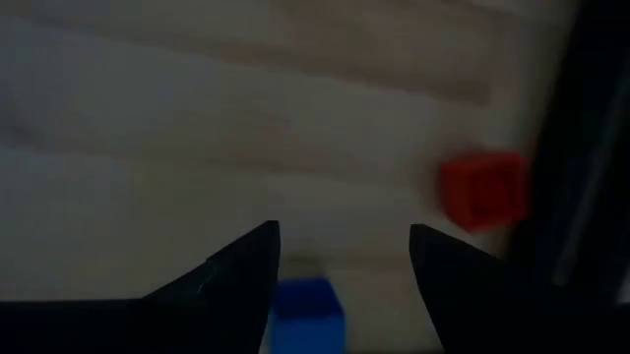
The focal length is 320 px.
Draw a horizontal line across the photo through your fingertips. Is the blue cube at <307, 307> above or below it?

below

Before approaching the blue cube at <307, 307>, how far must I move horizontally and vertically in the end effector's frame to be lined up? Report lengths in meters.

left 0.015 m; down 0.049 m

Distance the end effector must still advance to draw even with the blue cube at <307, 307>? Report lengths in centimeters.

1.8 cm

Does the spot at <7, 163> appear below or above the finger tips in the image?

above

